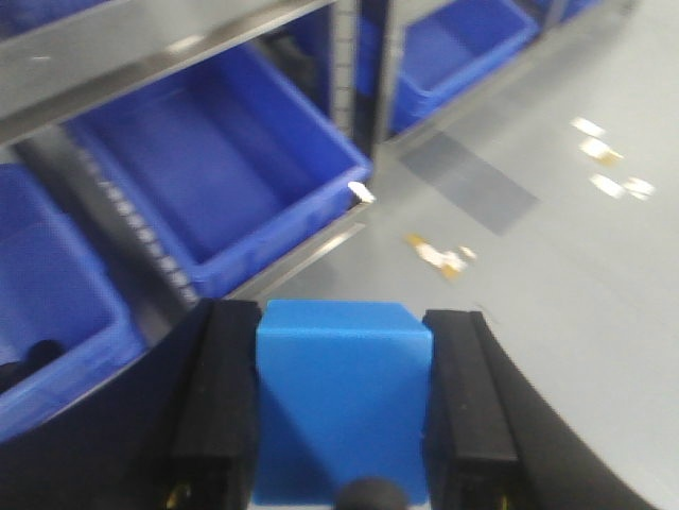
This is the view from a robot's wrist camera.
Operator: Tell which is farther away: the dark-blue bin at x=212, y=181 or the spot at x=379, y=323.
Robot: The dark-blue bin at x=212, y=181.
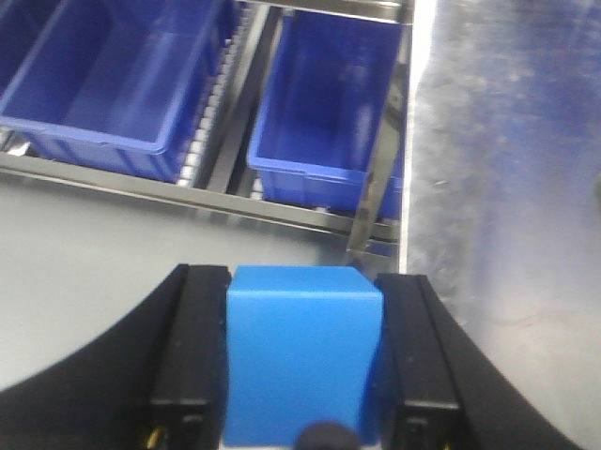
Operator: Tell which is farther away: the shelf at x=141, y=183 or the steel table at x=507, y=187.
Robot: The shelf.
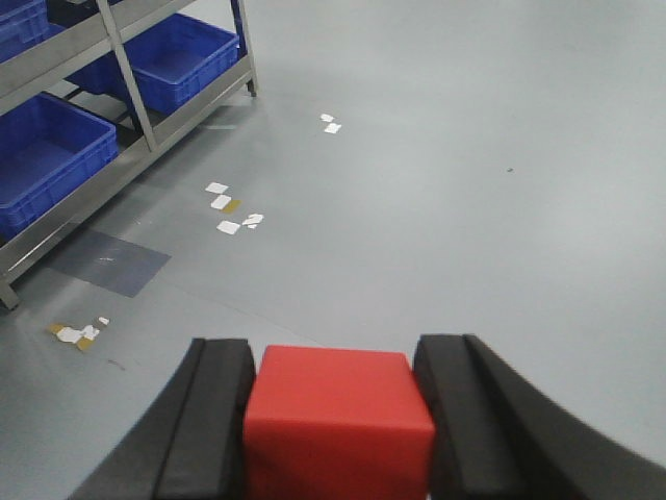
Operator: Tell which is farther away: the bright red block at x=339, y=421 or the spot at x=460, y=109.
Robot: The spot at x=460, y=109.
